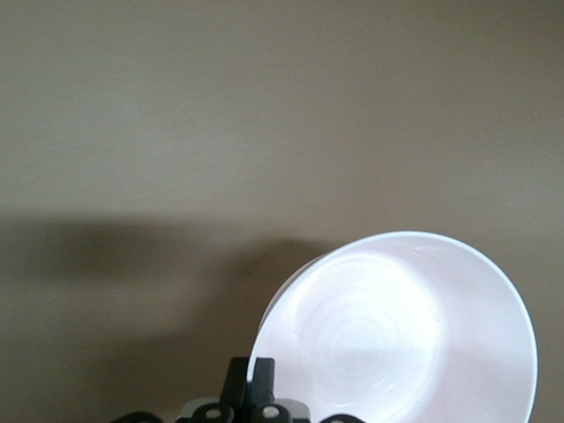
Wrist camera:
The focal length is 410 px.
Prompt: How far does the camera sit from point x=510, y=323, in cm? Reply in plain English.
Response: Along the camera's viewing axis, point x=510, y=323 is 16.9 centimeters out.

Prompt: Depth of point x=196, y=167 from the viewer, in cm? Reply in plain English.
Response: Point x=196, y=167 is at a depth of 21.2 centimeters.

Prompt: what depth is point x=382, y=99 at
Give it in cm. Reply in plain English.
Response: Point x=382, y=99 is at a depth of 24.6 centimeters.

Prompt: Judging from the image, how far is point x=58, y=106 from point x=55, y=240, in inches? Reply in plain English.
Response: Measured in 3D, the distance from point x=58, y=106 to point x=55, y=240 is 2.5 inches.

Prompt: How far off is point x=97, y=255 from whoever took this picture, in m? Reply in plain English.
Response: Point x=97, y=255 sits 0.199 meters from the camera.

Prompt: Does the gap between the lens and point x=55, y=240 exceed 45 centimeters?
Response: No.

